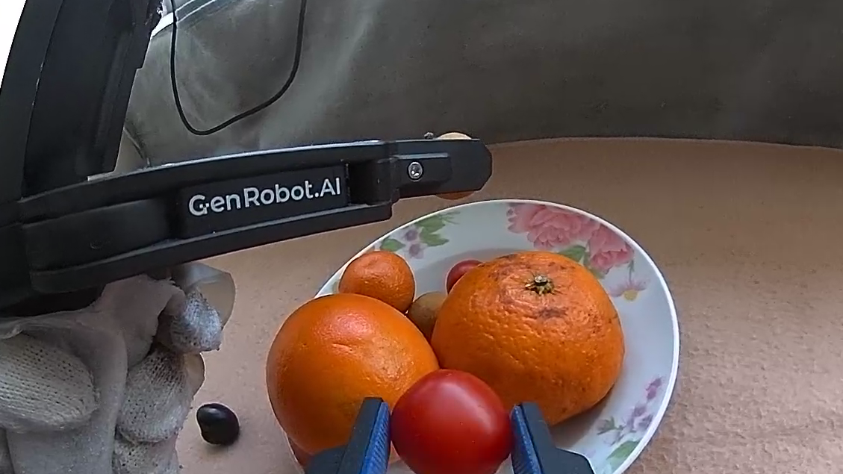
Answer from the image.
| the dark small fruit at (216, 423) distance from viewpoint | 222 mm |
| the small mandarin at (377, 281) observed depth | 215 mm |
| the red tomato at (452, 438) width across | 32 mm |
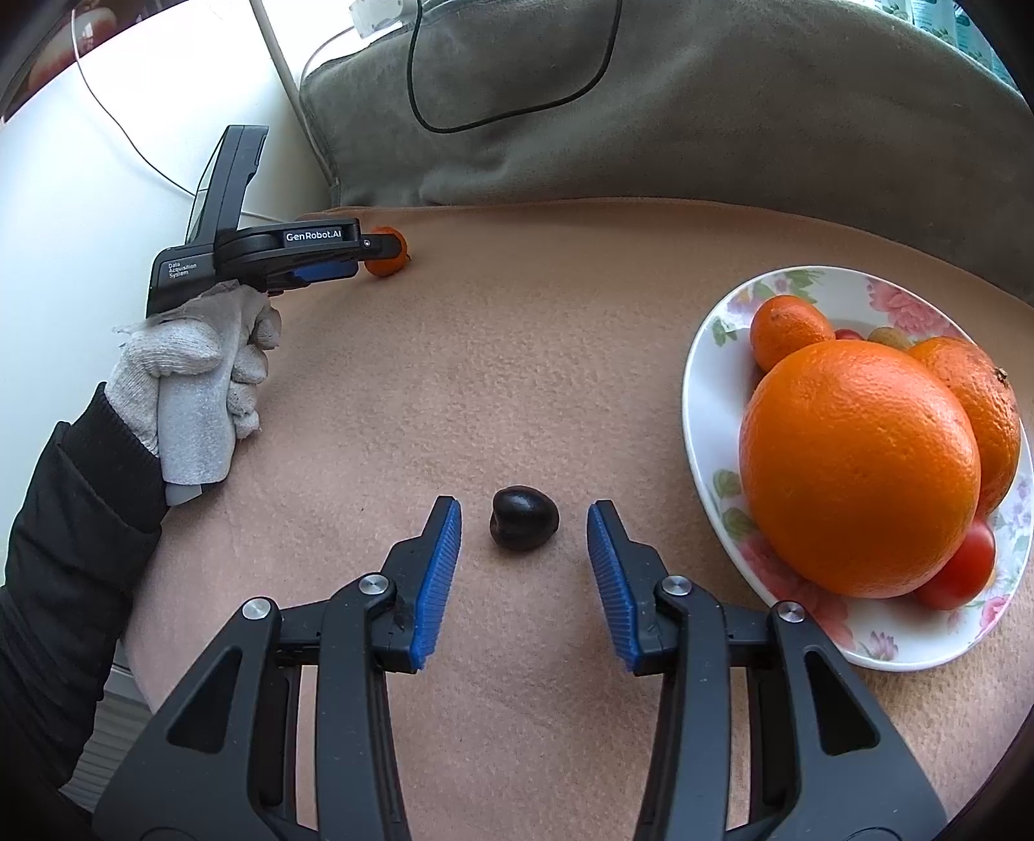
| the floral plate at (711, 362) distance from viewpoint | 136 mm |
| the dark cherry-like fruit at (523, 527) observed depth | 128 mm |
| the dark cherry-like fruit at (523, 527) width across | 23 mm |
